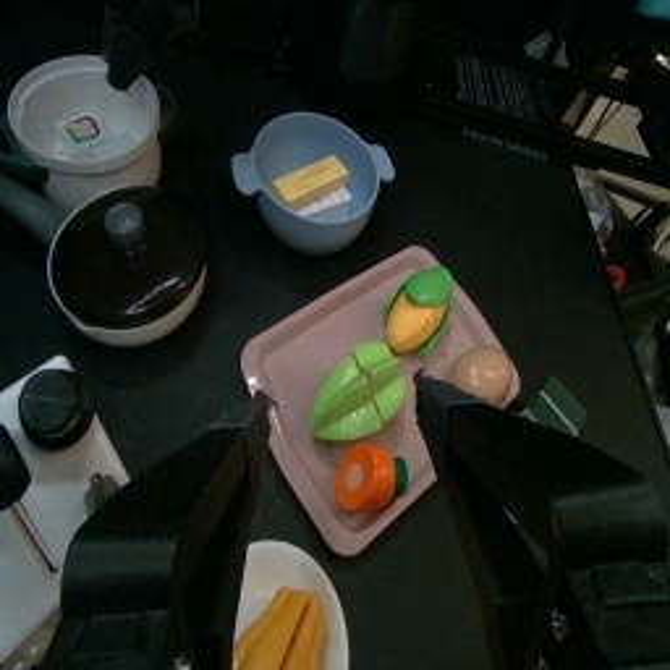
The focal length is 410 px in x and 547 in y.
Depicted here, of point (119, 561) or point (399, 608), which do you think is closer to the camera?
point (119, 561)

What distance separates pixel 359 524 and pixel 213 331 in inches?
7.16

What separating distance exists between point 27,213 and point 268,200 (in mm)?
220

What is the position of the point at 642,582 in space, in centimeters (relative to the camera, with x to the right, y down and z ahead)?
(5.4, 3.1, 6.9)

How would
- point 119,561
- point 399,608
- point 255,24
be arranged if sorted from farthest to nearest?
1. point 255,24
2. point 399,608
3. point 119,561

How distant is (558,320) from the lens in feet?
1.53

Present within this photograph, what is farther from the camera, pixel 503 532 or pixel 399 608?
pixel 399 608

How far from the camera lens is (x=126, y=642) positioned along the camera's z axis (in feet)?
0.22

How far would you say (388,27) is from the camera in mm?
527

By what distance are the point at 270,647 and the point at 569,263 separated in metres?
0.50

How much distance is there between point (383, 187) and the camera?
0.52 meters

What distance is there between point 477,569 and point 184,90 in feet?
1.86

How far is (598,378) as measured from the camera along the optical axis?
1.429ft

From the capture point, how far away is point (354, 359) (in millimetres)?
330

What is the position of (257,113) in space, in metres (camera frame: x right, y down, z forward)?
(-0.094, -0.225, 0.541)

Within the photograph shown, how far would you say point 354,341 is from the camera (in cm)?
39.0

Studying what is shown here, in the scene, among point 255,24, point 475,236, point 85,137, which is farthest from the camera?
point 255,24

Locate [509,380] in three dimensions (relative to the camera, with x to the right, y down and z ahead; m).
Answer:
(0.167, 0.029, 0.374)

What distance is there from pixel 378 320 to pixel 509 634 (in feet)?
1.04

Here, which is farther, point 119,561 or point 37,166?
point 37,166

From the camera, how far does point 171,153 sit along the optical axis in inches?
18.55

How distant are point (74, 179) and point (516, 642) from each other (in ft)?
1.42

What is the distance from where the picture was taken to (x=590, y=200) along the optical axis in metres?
0.63
